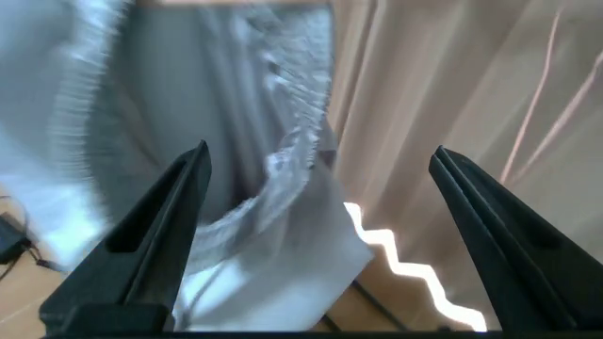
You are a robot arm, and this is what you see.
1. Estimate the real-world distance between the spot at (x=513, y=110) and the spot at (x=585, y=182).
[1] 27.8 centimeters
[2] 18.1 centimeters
[2] 18.1 centimeters
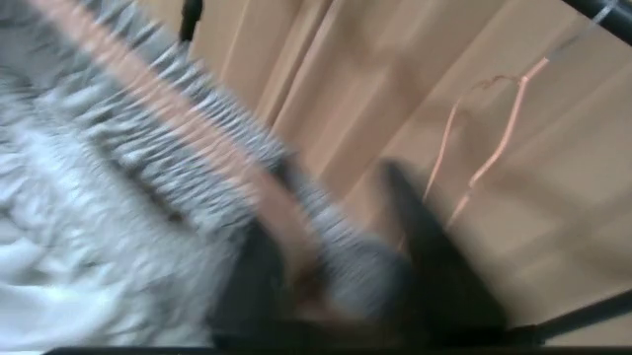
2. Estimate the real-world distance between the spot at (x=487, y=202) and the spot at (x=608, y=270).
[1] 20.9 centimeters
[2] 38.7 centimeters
[1] 20.9 centimeters
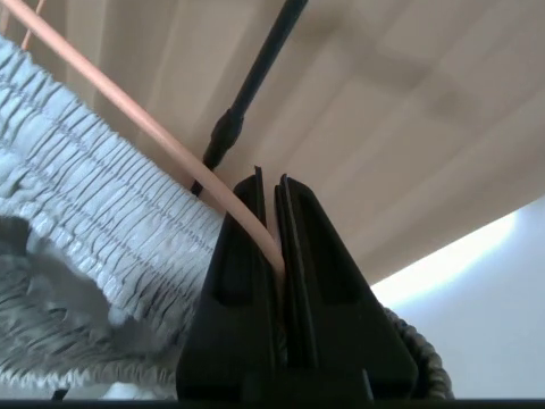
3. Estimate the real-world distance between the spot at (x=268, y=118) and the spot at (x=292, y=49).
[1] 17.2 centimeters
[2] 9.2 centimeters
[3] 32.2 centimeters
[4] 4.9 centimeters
[1] 17.2 centimeters
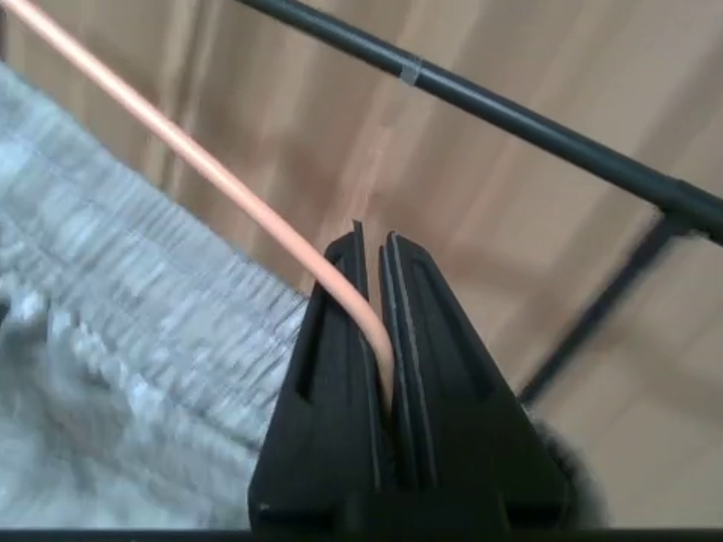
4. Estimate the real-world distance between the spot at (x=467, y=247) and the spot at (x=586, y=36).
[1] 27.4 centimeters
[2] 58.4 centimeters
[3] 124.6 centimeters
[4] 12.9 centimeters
[1] 27.4 centimeters
